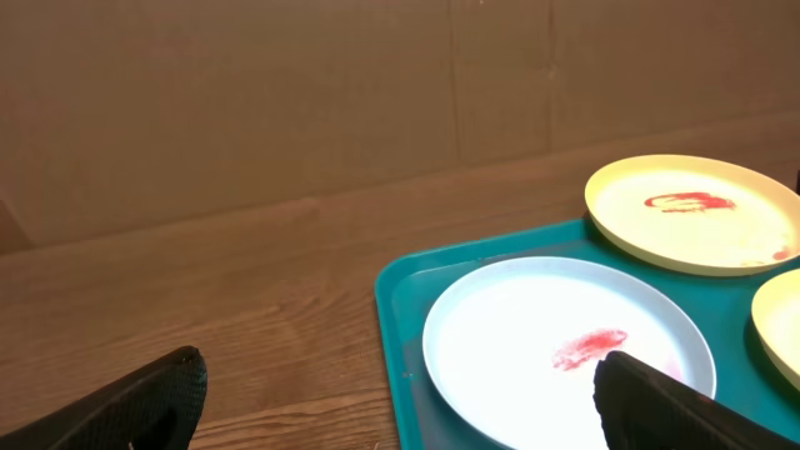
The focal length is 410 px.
Determine if the end effector, advanced 40 centimeters along its pointing direction, would still be short of the white plate located at (538, 313). (Y/N) Answer: N
In the image from the wrist camera, what shift lines the gripper up on the tray located at (756, 393), in centimeters? Answer: right by 22.0 and down by 12.9
Whether the white plate located at (538, 313) is to the gripper's right. (Y/N) Answer: Y
Side offset from my fingertips to the pale plate located at (776, 301), in centimeters? Answer: right by 27.0
How far must the jaws travel forward to reach the level of the tray located at (756, 393), in centimeters? Answer: 10.7
